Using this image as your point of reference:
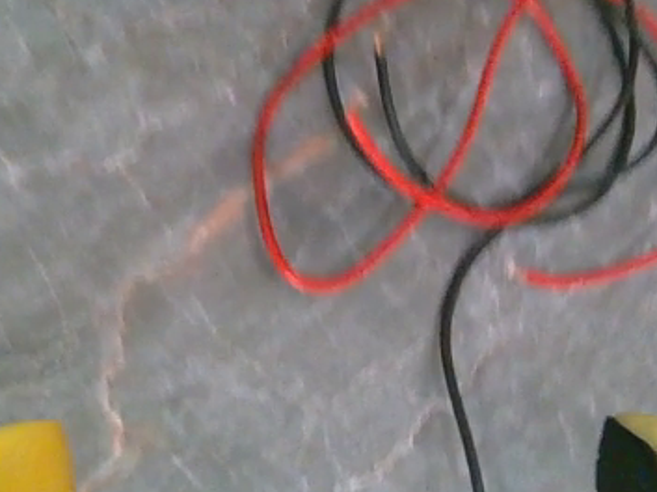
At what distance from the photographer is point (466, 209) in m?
0.223

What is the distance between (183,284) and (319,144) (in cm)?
5.8

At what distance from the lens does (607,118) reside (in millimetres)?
254

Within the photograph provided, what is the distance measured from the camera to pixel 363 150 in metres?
0.221

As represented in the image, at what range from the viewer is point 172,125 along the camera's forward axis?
204 millimetres

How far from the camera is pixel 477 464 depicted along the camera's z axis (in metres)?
0.217

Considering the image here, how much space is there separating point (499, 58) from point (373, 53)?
47mm

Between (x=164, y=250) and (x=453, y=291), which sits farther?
(x=453, y=291)

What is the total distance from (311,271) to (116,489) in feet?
0.251

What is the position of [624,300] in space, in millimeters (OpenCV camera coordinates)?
(99, 18, 249)

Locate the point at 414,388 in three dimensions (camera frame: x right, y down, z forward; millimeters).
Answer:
(25, 41, 219)

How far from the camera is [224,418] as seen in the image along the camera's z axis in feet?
0.654

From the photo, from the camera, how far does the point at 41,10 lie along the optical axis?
19.6 centimetres

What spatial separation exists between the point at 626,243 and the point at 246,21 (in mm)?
148

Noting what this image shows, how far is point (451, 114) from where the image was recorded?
9.30 inches

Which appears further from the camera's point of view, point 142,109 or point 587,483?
point 587,483

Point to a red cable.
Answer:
(479,135)

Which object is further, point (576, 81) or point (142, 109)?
point (576, 81)
